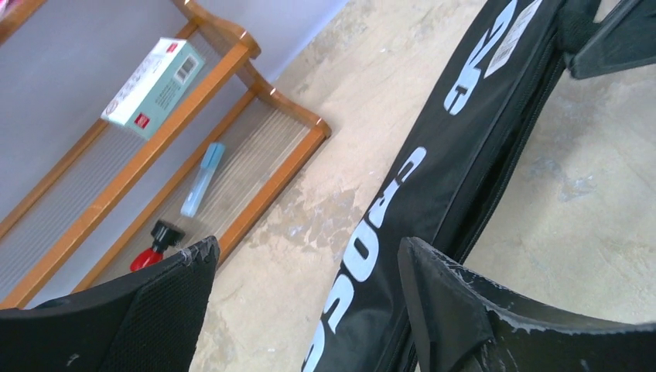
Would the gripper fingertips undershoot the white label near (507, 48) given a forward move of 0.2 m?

no

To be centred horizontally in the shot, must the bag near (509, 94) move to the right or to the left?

left

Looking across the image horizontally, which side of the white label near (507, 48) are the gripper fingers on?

left

